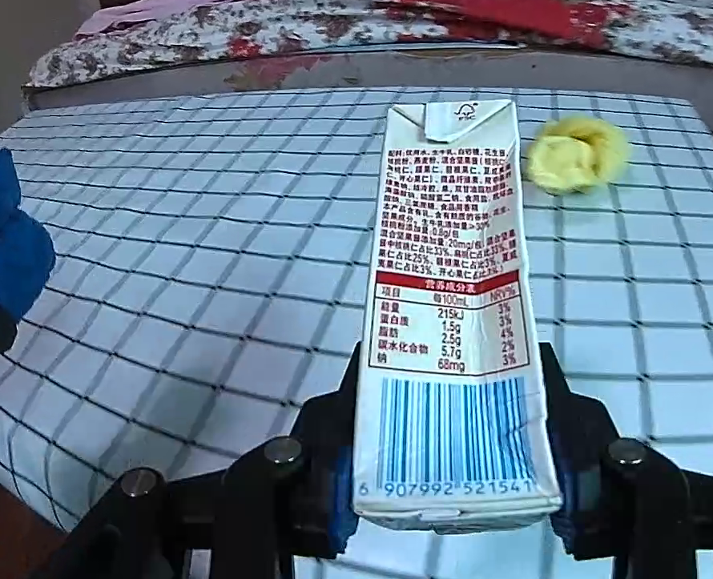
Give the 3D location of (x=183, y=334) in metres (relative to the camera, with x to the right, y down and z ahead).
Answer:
(-0.115, 0.031, 0.310)

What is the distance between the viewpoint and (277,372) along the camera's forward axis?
274mm

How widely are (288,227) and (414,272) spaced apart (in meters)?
0.28

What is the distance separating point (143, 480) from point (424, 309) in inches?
2.56

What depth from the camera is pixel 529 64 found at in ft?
1.78

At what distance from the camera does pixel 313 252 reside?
0.35 m

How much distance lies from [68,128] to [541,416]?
2.690 ft

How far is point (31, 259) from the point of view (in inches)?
6.64

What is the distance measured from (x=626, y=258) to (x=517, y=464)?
0.26 m

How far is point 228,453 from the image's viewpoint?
0.779 ft

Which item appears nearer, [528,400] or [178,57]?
[528,400]

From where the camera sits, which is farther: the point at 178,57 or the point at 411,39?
the point at 178,57

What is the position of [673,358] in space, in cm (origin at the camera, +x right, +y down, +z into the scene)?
(16.5, 4.2, 22.1)

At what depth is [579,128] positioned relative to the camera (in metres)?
0.32

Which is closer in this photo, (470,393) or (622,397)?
(470,393)

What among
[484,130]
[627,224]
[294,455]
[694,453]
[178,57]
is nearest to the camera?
[294,455]

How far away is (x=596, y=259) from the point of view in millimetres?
291

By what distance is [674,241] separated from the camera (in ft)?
0.94

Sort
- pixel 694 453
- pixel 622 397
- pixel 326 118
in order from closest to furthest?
pixel 694 453 → pixel 622 397 → pixel 326 118

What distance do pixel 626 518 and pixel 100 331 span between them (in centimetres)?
34.4

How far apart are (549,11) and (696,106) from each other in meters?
0.24

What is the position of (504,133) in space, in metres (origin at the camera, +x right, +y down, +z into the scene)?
(0.038, -0.041, 0.119)

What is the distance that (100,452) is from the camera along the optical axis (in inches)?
9.68
